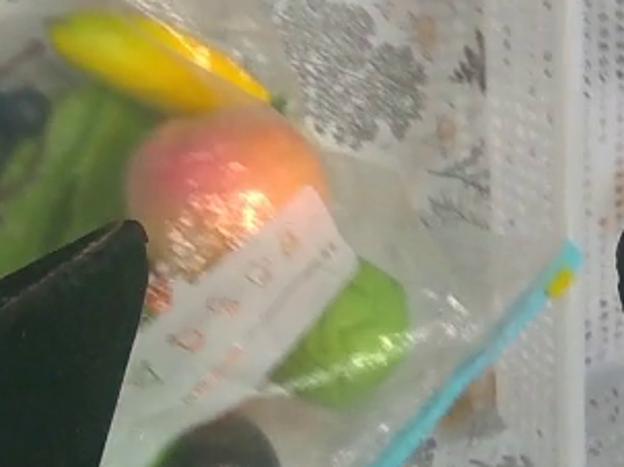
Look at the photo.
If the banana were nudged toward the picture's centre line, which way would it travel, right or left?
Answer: right
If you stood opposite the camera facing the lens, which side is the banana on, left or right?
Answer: right
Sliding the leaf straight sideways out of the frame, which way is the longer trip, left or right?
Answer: right
